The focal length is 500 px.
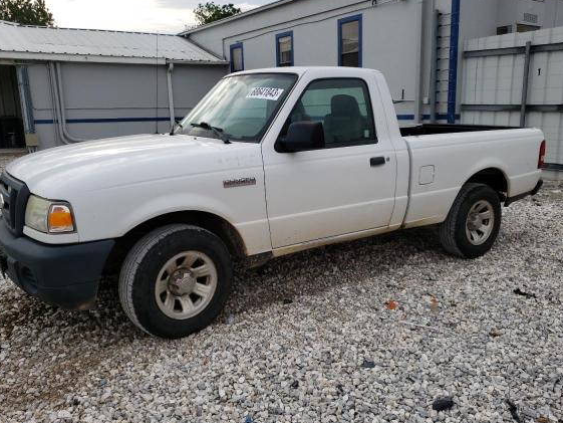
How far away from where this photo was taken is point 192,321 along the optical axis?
3.56 m

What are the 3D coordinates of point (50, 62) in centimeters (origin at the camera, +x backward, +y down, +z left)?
(-1520, -454, 705)

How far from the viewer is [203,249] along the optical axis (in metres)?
3.50

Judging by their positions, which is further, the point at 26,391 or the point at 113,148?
the point at 113,148

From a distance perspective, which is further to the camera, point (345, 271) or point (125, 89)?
point (125, 89)

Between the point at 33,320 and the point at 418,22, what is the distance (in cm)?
1010

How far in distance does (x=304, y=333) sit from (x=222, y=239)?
37.4 inches

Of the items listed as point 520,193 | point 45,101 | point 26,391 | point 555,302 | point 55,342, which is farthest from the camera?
point 45,101

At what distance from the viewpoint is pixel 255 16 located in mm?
16389

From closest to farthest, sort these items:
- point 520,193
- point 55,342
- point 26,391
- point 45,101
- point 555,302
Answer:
point 26,391
point 55,342
point 555,302
point 520,193
point 45,101

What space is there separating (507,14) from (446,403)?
35.2ft

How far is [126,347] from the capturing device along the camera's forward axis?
348 centimetres

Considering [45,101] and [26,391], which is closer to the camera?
[26,391]

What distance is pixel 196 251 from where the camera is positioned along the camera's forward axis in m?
3.48

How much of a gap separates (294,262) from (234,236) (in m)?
1.45

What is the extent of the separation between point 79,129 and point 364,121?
45.7 ft

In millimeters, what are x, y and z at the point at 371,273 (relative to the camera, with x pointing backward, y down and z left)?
(-4856, 605, -878)

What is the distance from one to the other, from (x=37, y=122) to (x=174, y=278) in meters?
14.0

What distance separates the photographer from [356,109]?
435cm

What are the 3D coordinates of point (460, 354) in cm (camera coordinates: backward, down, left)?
(-335, 96, -120)

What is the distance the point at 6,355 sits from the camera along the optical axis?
3380 millimetres

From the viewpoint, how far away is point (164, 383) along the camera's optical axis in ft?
10.0

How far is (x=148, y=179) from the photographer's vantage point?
3.28 m
